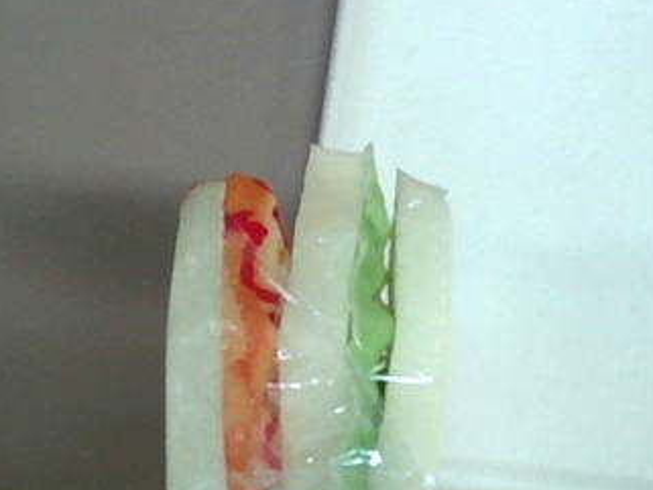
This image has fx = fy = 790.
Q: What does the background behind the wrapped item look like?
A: It is a plain grey area on the left and a smooth, pale white area on the right.
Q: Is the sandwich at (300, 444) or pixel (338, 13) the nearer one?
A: The sandwich at (300, 444).
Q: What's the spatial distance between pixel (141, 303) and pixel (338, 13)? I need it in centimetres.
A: 13.4 cm.
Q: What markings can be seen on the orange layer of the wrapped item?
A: The orange layer has irregular red patches on it.
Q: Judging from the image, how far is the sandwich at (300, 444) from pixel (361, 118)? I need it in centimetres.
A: 20.6 cm.
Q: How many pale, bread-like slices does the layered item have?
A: It has three pale slices.
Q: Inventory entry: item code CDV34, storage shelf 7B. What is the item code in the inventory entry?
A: The item code is CDV34.
